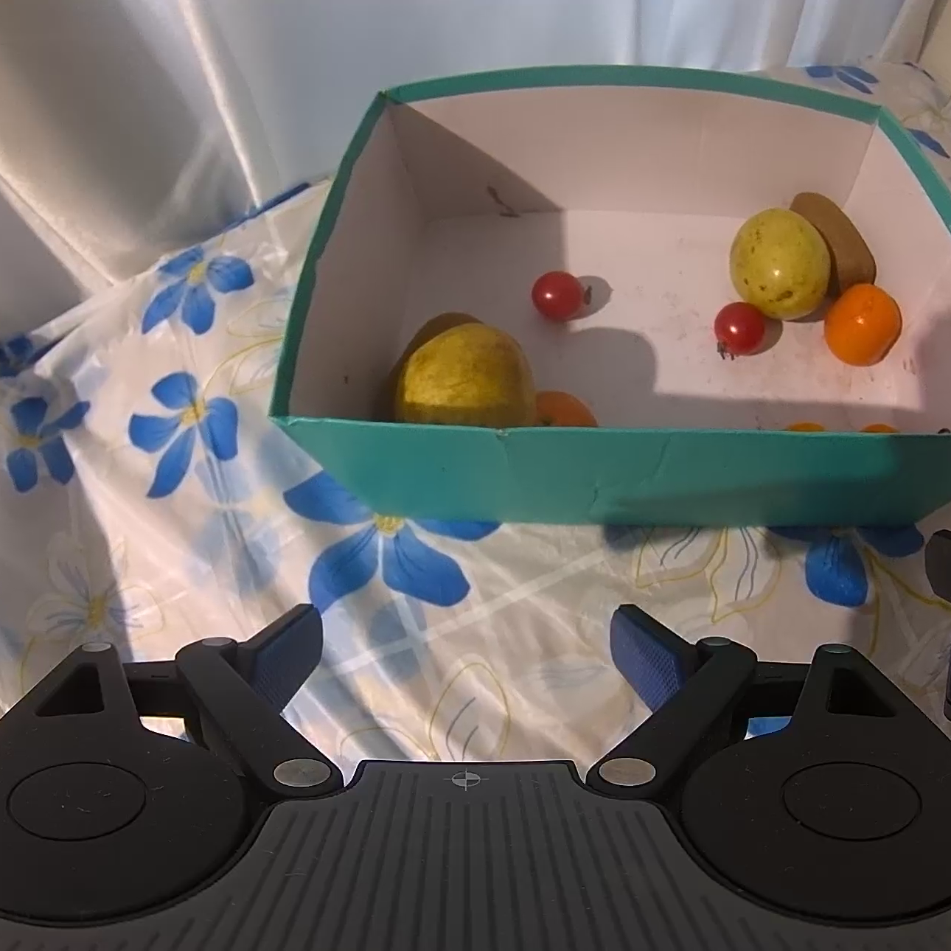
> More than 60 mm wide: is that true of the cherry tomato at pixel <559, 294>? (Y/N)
N.
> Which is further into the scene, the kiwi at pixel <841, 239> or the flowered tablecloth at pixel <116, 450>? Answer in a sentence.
Of the kiwi at pixel <841, 239> and the flowered tablecloth at pixel <116, 450>, the one farther from the camera is the flowered tablecloth.
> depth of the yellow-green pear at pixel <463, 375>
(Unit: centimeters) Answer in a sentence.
The distance between the lens and the yellow-green pear at pixel <463, 375> is 19.7 cm.
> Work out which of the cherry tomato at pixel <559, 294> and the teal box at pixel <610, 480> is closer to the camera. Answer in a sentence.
Depth-wise, of the cherry tomato at pixel <559, 294> and the teal box at pixel <610, 480>, the nearer is the teal box.
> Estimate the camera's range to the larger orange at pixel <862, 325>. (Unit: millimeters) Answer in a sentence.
From the lens, the larger orange at pixel <862, 325> is about 216 mm away.
